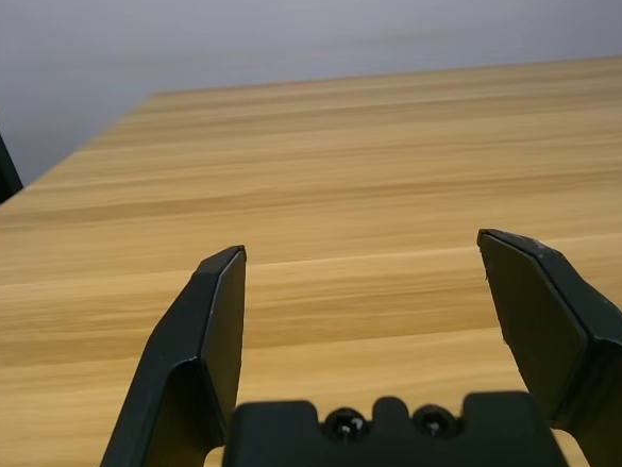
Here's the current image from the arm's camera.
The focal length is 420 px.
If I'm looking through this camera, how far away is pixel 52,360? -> 22.6 cm.
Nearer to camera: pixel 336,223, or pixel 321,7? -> Pixel 336,223.
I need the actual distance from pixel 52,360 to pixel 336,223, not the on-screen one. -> 20.4 cm.
